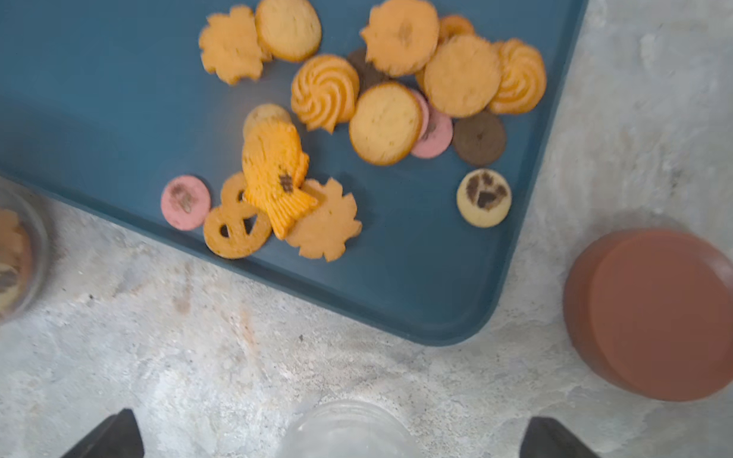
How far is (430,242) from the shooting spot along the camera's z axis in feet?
0.779

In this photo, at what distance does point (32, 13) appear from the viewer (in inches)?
9.52

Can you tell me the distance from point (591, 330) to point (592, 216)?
2.40 inches

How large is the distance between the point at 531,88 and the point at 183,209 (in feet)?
0.697

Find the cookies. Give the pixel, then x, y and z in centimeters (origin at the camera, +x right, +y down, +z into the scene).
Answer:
[393,93], at (1.4, -6.9, 21.8)

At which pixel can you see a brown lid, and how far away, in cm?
[660,316], 22.2 cm

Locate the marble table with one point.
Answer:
(702, 12)

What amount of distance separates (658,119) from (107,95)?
0.335m

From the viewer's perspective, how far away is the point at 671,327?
222mm

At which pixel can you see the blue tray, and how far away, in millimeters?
(72, 12), 242 millimeters

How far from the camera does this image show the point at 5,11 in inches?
9.52

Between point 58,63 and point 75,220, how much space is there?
0.321 feet

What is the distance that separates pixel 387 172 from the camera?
23.9 cm

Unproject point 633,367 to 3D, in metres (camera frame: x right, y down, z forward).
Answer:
(0.134, 0.065, 0.221)

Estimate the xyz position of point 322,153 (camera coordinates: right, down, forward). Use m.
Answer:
(-0.028, -0.043, 0.238)

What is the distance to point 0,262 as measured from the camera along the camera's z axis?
0.655ft

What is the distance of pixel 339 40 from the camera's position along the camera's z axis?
0.243 metres

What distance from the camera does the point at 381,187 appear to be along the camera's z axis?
0.782 feet
